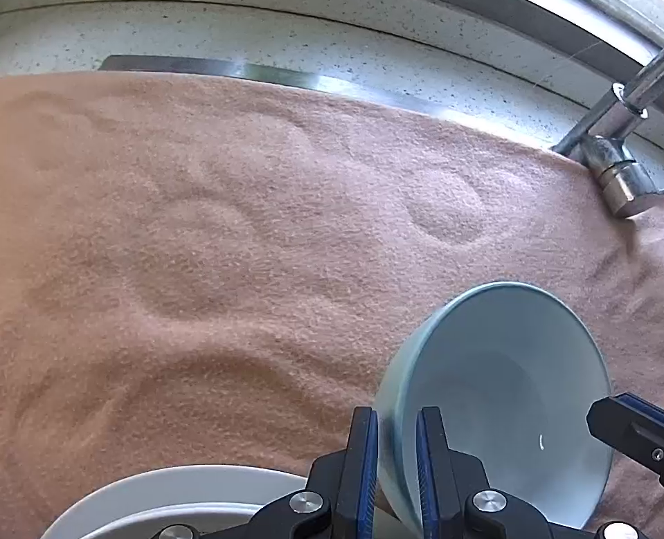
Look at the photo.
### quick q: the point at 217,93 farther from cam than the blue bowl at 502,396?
yes

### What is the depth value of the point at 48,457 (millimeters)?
Somewhere near 146 mm.

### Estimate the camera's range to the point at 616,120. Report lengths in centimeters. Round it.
Maybe 25 cm.

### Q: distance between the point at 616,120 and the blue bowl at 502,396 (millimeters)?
Approximately 238 mm.

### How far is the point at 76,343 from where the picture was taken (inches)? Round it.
7 in or so.

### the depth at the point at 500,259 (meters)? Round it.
Close to 0.23 m.

